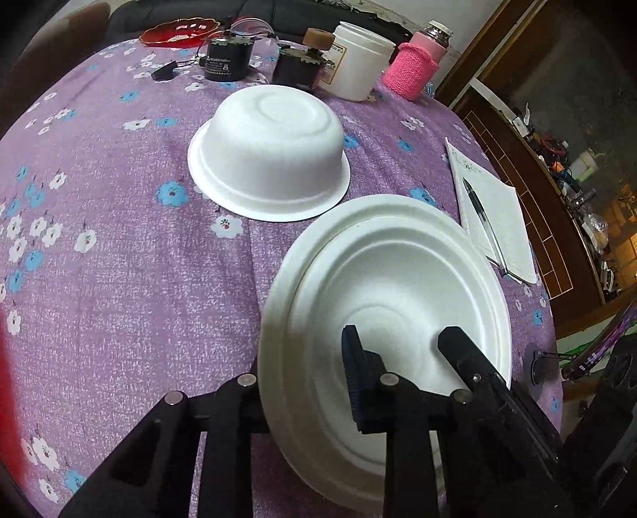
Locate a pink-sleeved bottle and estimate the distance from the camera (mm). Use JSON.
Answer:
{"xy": [414, 67], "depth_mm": 304}

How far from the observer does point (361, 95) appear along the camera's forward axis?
278 mm

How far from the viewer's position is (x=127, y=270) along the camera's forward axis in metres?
0.109

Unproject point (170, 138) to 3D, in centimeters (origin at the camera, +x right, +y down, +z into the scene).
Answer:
(-12.1, -10.6, 15.4)

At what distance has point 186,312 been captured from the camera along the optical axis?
0.374 ft

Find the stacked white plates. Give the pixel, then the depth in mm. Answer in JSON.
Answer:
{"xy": [398, 279], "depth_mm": 140}

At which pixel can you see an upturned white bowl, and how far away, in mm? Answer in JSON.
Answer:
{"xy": [270, 155], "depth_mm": 130}

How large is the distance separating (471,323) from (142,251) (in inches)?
8.08

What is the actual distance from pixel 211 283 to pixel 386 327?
10.5cm

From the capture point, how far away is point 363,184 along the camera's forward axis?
7.89 inches

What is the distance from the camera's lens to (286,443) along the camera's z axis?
0.069m

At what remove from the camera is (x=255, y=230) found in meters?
0.149

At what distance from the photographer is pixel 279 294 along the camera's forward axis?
0.091 metres

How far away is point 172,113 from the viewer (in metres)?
0.168

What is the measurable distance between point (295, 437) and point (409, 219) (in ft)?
0.381

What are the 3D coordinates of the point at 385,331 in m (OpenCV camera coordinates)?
(0.042, 0.038, 0.141)

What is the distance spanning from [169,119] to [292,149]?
5.59 inches

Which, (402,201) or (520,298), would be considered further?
(520,298)

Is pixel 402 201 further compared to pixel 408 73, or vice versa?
pixel 408 73

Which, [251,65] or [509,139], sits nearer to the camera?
[251,65]

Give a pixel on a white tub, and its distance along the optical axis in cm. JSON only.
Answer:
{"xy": [354, 59], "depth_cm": 22.1}
